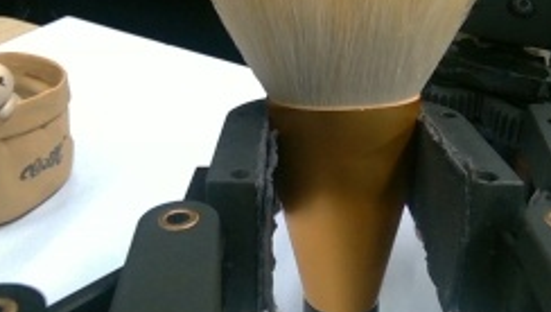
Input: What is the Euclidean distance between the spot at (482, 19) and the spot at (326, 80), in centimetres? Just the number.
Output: 13
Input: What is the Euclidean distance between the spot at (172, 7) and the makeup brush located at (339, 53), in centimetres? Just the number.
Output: 130
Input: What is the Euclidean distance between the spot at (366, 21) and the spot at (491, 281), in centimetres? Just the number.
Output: 4
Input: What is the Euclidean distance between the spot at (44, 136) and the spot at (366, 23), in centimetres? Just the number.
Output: 27
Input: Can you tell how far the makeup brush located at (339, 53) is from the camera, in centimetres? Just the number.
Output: 7
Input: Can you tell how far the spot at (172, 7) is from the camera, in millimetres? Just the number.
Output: 1283
